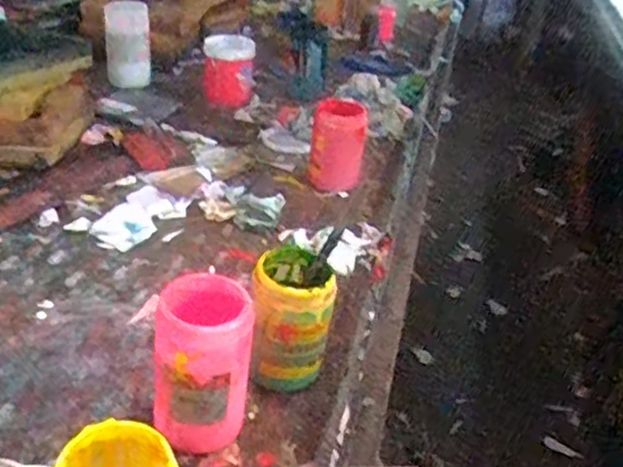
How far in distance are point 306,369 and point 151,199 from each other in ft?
1.70

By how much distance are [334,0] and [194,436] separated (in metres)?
1.84

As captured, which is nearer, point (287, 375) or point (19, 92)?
point (287, 375)

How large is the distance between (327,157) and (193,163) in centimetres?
25.1

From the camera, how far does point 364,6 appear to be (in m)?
2.17

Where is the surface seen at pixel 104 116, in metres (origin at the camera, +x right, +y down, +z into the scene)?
(-0.423, -0.240, 1.385)

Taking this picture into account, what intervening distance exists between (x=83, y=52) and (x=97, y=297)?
611 mm

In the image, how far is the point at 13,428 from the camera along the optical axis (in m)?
0.71

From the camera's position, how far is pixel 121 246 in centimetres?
102.7

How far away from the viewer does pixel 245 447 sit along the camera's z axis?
72.1cm

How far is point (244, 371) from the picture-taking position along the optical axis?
2.316 feet

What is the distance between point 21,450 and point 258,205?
53.1 centimetres

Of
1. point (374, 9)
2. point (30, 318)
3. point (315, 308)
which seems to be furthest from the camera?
point (374, 9)

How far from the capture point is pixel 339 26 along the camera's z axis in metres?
2.31

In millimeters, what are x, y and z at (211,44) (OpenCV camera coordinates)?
(-233, -444, 1592)

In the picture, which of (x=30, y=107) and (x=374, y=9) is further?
(x=374, y=9)

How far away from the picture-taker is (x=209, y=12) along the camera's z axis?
78.22 inches

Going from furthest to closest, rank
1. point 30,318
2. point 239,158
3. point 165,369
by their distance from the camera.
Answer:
point 239,158, point 30,318, point 165,369

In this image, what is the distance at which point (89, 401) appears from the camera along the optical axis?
0.76m

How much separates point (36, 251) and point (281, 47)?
2.840 feet

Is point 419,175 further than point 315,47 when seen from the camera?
No

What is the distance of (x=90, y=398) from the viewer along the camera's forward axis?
76.2cm

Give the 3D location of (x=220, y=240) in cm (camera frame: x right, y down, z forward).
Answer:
(-14.3, 1.1, 107.0)
